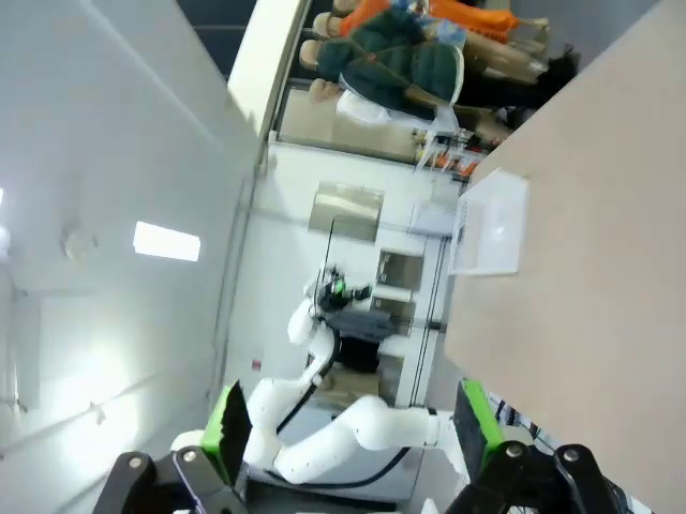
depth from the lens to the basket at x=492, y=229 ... 3.0 ft
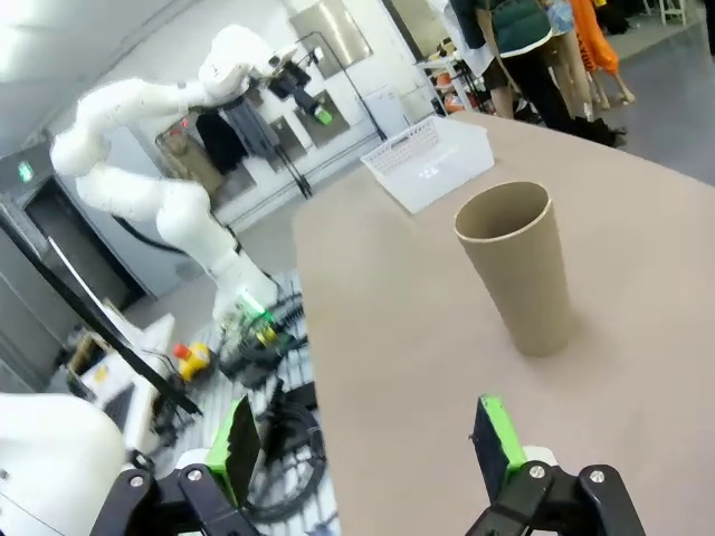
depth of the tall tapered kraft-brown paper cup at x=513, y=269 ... 1.0 ft
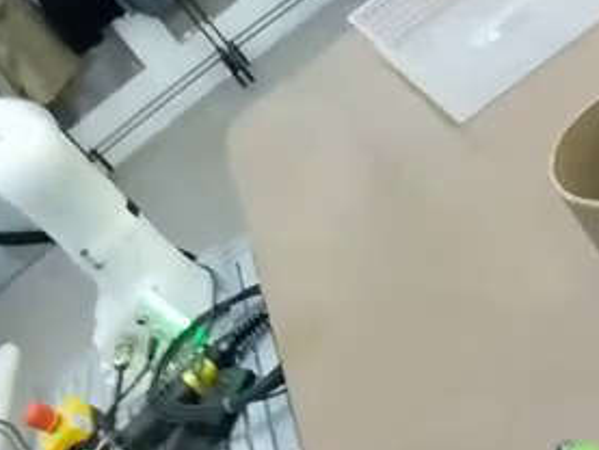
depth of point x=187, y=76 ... 13.5 ft
